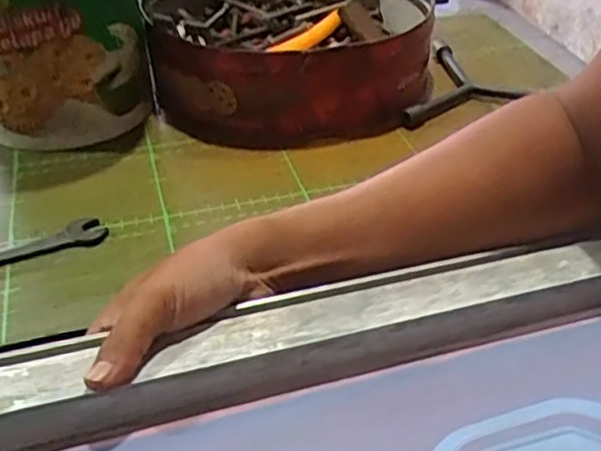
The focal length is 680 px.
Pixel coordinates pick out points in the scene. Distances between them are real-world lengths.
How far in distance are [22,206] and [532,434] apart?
374mm

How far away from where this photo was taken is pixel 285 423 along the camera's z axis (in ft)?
1.101

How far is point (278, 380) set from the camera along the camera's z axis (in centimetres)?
35.4

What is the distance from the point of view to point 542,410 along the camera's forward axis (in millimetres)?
338

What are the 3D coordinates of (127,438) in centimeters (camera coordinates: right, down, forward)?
(-8.4, 10.4, 33.2)

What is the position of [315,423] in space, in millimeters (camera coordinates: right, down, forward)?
(7, 100, 337)

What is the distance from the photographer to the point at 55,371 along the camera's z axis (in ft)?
1.105

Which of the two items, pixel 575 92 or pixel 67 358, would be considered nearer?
pixel 67 358

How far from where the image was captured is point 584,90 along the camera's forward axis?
1.252ft

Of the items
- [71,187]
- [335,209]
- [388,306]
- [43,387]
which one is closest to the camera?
[43,387]

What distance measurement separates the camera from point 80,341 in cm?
35.5

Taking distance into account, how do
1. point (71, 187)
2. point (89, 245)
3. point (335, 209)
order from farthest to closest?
point (71, 187), point (89, 245), point (335, 209)

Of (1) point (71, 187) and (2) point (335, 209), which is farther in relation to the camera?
(1) point (71, 187)

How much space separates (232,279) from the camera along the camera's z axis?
37.0 centimetres

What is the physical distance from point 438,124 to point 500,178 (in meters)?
0.197

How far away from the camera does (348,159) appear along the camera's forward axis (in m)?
0.548

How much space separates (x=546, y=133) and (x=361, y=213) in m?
0.117

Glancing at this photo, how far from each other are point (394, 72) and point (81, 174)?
263 millimetres

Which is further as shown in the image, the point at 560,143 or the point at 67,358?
the point at 560,143

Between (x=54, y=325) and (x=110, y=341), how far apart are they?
3.37 inches

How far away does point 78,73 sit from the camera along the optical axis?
530mm

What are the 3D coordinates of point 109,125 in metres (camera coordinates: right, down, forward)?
(-0.152, -0.080, 0.568)

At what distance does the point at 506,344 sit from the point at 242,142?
0.285m
